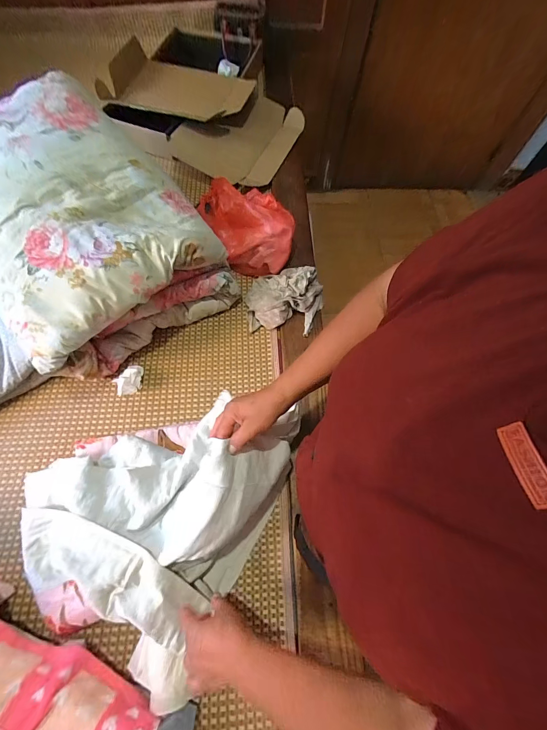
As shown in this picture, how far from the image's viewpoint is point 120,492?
55.8cm

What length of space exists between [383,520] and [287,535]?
43.7 cm

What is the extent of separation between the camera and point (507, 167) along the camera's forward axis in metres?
1.837

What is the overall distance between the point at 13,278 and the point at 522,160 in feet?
8.385

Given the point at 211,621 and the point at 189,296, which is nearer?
the point at 211,621

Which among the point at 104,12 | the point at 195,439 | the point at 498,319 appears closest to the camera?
the point at 498,319

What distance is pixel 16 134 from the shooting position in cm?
59.0

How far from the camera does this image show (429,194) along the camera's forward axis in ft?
6.012

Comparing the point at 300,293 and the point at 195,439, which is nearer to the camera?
the point at 195,439

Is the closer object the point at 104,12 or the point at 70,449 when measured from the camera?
the point at 70,449

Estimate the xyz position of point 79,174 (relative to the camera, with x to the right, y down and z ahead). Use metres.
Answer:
(-0.370, -0.364, 0.590)

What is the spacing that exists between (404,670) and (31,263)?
0.716 metres

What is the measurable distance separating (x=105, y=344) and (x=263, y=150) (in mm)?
951

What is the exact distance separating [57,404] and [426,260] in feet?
2.465

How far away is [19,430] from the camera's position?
65.6cm

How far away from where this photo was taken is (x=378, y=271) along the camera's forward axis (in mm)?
1658

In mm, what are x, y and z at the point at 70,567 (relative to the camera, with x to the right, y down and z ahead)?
(-311, 309, 472)

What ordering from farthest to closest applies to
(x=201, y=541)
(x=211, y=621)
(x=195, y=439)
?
1. (x=195, y=439)
2. (x=201, y=541)
3. (x=211, y=621)

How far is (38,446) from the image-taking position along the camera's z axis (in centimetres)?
64.3

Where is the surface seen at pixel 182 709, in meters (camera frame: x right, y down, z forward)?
(-0.133, 0.507, 0.456)

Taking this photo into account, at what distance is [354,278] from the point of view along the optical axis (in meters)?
1.546

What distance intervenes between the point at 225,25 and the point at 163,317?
3.688 ft

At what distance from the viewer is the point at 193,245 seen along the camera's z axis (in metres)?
0.613
